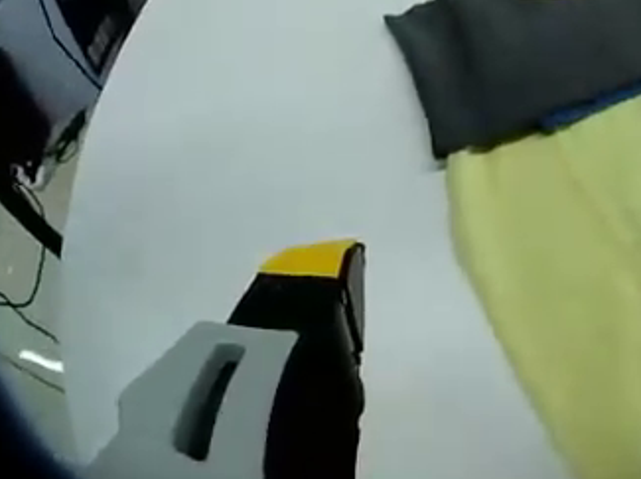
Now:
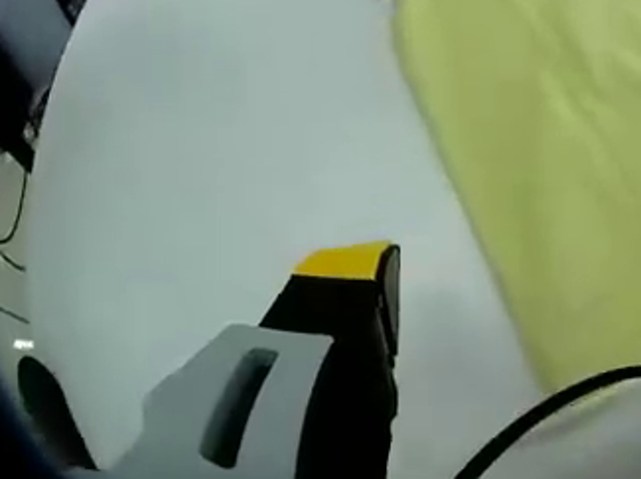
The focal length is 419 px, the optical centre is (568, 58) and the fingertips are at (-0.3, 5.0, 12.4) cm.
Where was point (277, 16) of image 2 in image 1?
[314, 180]
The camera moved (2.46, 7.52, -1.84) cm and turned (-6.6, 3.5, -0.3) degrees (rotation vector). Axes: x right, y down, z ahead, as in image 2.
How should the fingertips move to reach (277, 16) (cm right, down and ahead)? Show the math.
Match in image 1: (314, 180)
Lens distortion: too large to triangulate
Estimated depth ≈ 21.9 cm
Right of the camera ≈ -18.5 cm
Down from the camera ≈ -2.7 cm
Offset = (right, down, depth) − fingertips = (-18.5, -2.7, 21.9) − (-0.3, 5.0, 12.4) = (-18.2, -7.7, 9.5) cm
Is that point where the fingertips would close? no
